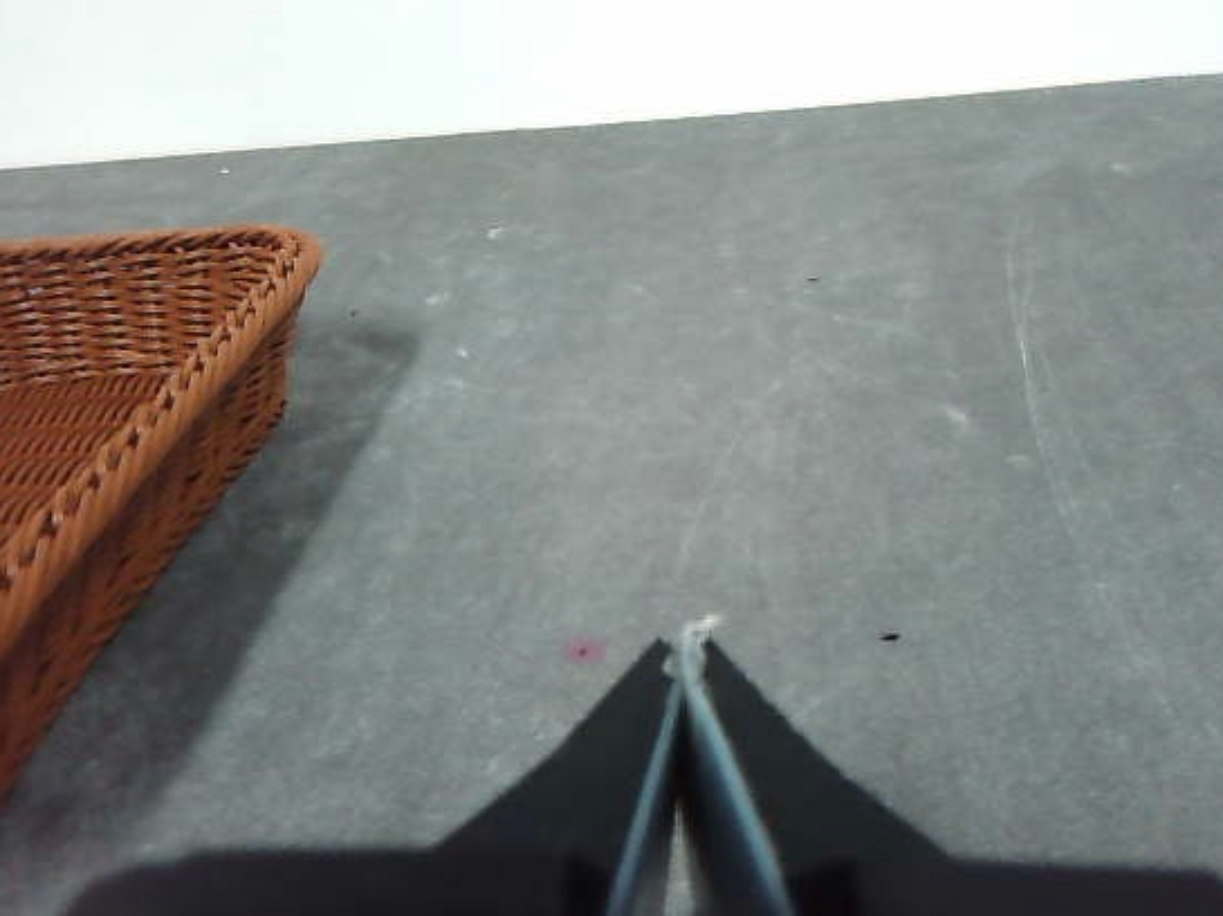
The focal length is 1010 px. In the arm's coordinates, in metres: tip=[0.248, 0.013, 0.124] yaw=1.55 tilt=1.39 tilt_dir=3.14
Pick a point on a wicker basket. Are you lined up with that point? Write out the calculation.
Wicker basket: pixel (122, 355)
Spot straight below the gripper: below the image
Offset right in the image ≈ -0.244 m
Offset up in the image ≈ 0.284 m
Image right, in the arm's axes = (cos(yaw), sin(yaw)) = (cos(1.55), sin(1.55)) = (0.021, 1.000)
Image up, in the arm's axes = (-sin(yaw), cos(yaw)) = (-1.000, 0.021)
Move = offset right * image right + offset up * image up = -0.244 * (0.021, 1.000) + 0.284 * (-1.000, 0.021) = (-0.289, -0.238) m
Target = tip + move = (0.248, 0.013) + (-0.289, -0.238) = (-0.041, -0.225) m
Length of the move = sqrt((-0.289)^2 + (-0.238)^2) = 0.374 m
Lined up (within 0.02 m)? 0.374 >= 0.02, so no
